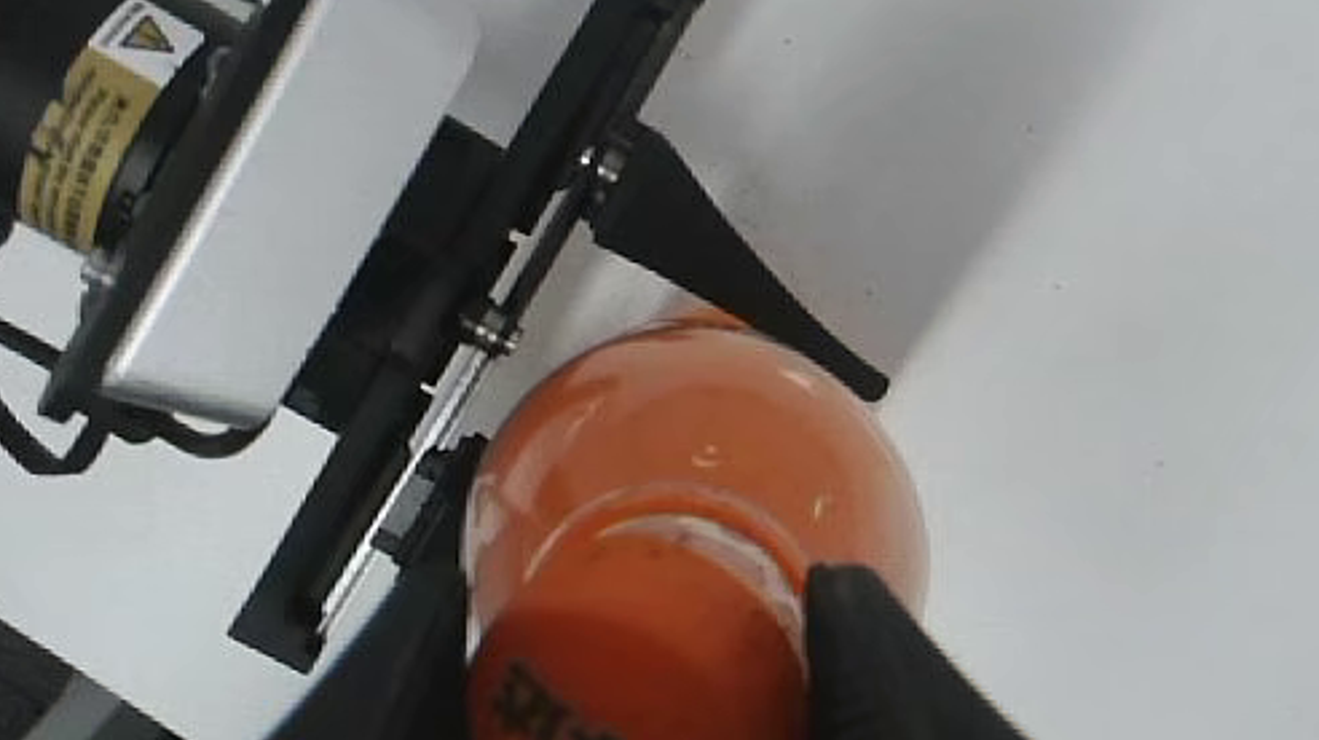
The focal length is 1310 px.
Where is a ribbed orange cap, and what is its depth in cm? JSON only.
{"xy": [639, 671], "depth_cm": 10.3}
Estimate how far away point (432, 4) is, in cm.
17.6
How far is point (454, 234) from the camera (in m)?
0.234
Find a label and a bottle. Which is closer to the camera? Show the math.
Label: at (87, 132), depth ~ 23.1 cm
Bottle: at (663, 489), depth ~ 12.9 cm
Compare the depths: 12.9 < 23.1
Closer to the camera: bottle
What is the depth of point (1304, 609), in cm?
33.8
